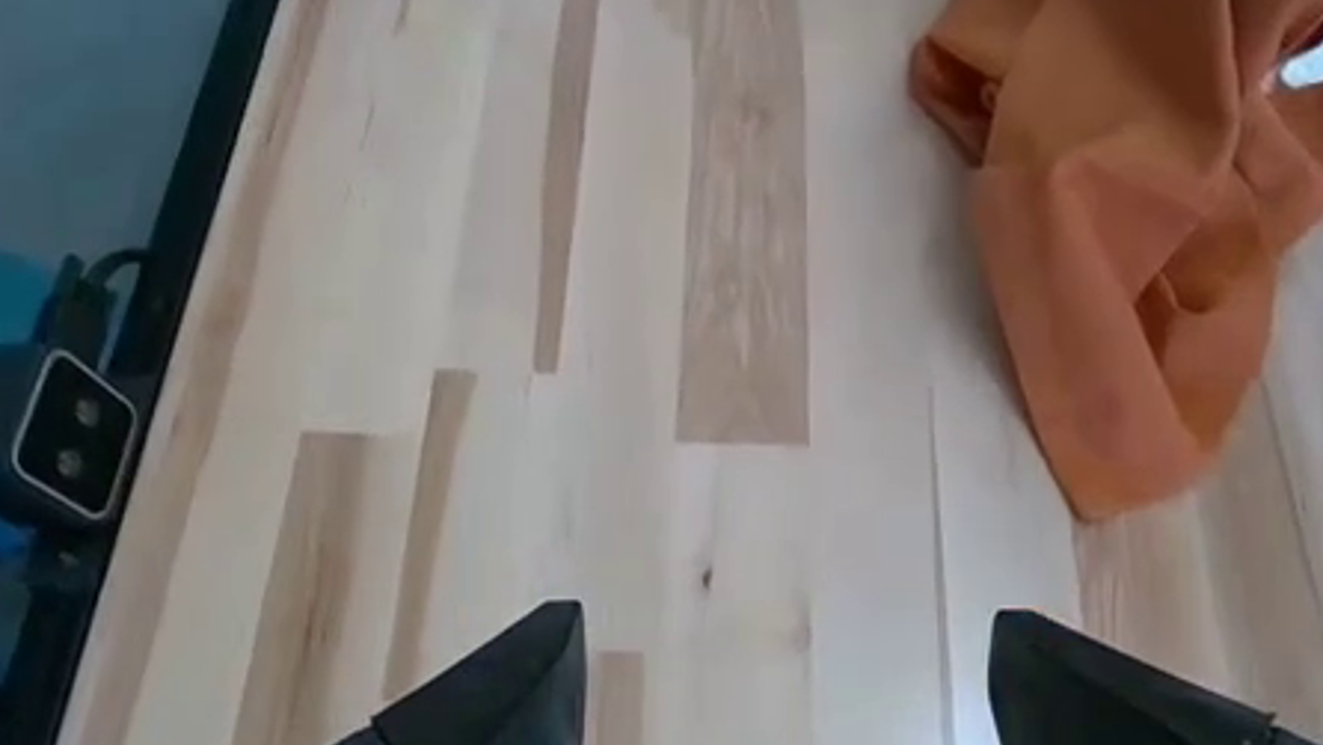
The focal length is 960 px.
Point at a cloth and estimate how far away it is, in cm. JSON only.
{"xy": [1102, 48], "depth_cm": 32.7}
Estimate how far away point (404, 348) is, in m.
0.350
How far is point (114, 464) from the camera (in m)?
0.313
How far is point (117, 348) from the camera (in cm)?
34.6
